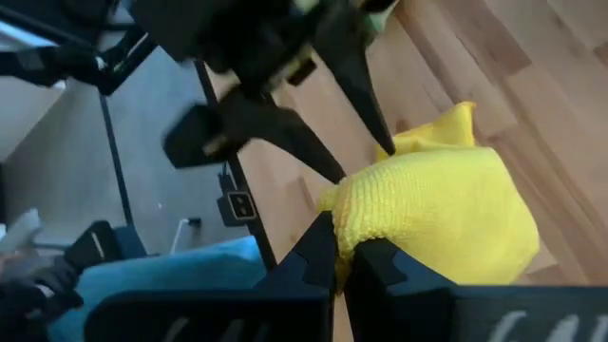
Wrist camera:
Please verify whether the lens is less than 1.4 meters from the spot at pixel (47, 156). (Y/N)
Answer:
N
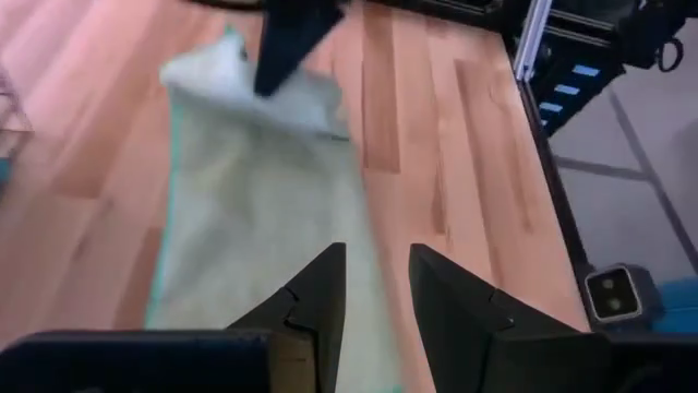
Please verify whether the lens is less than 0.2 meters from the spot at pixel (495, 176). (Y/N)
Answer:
N
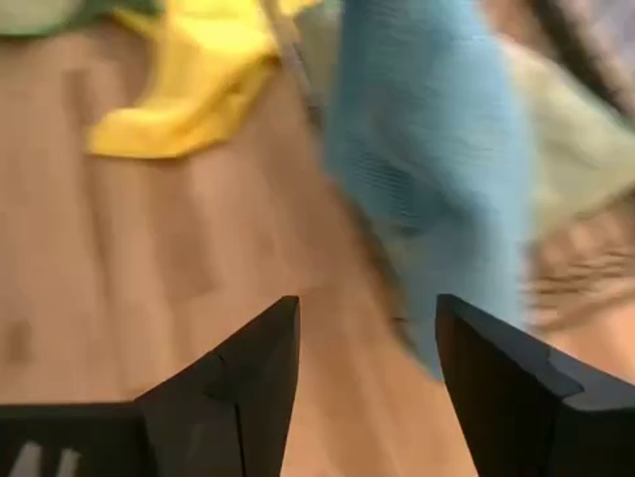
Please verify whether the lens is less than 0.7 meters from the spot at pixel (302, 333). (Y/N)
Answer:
Y
